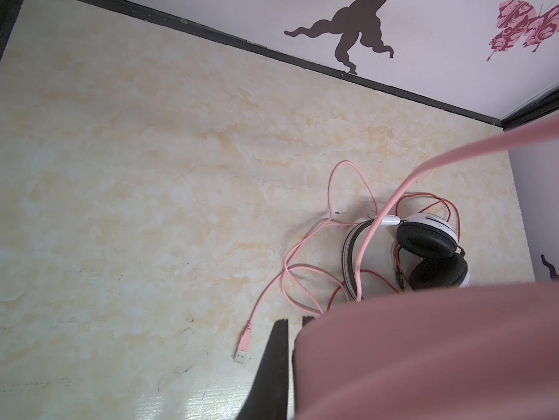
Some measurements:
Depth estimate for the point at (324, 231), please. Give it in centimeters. 43.5 cm
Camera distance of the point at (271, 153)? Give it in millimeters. 435 mm
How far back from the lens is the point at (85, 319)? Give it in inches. 12.6 in
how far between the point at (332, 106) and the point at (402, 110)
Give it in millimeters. 197 mm
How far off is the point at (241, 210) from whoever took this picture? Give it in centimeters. 40.0 cm
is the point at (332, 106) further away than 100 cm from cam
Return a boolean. false
